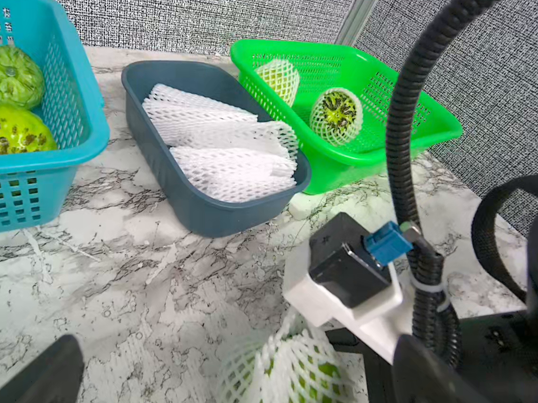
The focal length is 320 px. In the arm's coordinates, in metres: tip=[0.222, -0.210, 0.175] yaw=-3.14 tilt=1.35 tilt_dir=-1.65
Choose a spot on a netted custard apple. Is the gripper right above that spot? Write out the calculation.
Netted custard apple: pixel (282, 392)
Going straight down, the gripper lands: below the picture
Offset right in the picture: about 0.062 m
Offset up in the picture: about 0.022 m
Picture right, in the arm's axes = (cos(yaw), sin(yaw)) = (cos(-3.14), sin(-3.14)) = (-1.000, -0.002)
Picture up, in the arm's axes = (-sin(yaw), cos(yaw)) = (0.002, -1.000)
Move = offset right * picture right + offset up * picture up = 0.062 * (-1.000, -0.002) + 0.022 * (0.002, -1.000) = (-0.062, -0.022) m
New position = tip + move = (0.222, -0.210) + (-0.062, -0.022) = (0.160, -0.232) m
Distance to move = sqrt((-0.062)^2 + (-0.022)^2) = 0.066 m
Lined up (within 0.02 m)? 0.066 >= 0.02, so no
